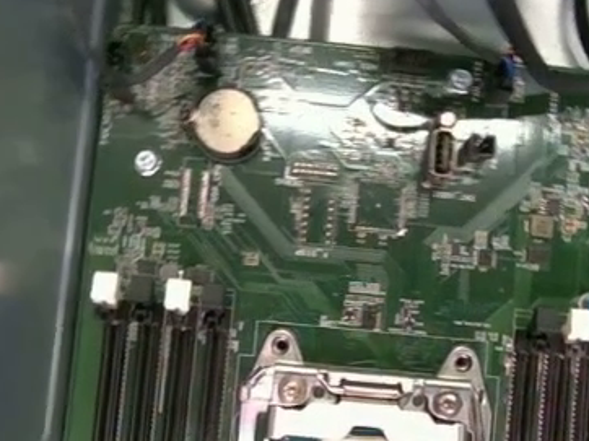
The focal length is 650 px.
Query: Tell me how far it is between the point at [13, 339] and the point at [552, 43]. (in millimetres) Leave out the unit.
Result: 191
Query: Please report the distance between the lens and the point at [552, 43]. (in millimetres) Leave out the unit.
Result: 221
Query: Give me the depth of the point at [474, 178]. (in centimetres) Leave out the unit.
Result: 20.2
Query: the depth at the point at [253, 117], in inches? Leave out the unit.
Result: 7.8
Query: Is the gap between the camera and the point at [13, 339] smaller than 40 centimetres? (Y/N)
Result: Y
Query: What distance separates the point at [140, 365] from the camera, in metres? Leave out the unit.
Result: 0.191
